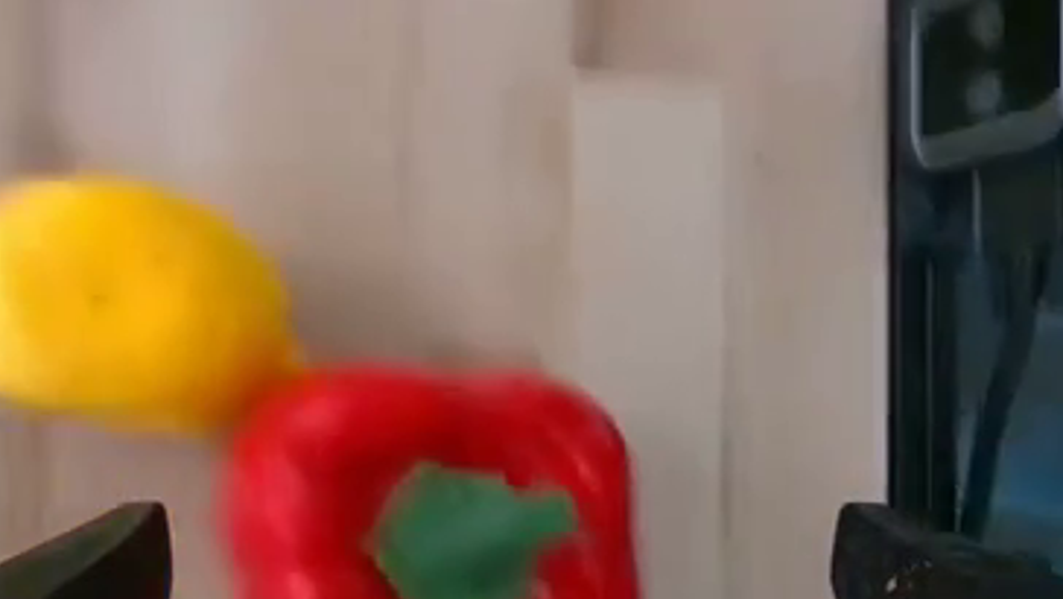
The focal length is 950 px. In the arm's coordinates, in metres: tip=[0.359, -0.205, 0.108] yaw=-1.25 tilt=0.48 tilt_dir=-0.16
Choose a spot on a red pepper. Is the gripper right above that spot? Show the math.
Red pepper: at (427, 550)
Going straight down, the gripper lands at: (426, 525)
Offset right in the picture ≈ 0.000 m
Offset up in the picture ≈ -0.004 m
Picture right, in the arm's axes = (cos(yaw), sin(yaw)) = (cos(-1.25), sin(-1.25)) = (0.315, -0.949)
Picture up, in the arm's axes = (-sin(yaw), cos(yaw)) = (0.949, 0.315)
Move = offset right × picture right + offset up × picture up = 0.000 × (0.315, -0.949) + (-0.004) × (0.949, 0.315) = (-0.004, -0.001) m
New position = tip + move = (0.359, -0.205) + (-0.004, -0.001) = (0.355, -0.206) m
Length of the move = √((-0.004)² + (-0.001)²) = 0.004 m
Lined up (within 0.02 m)? 0.004 < 0.02, so yes
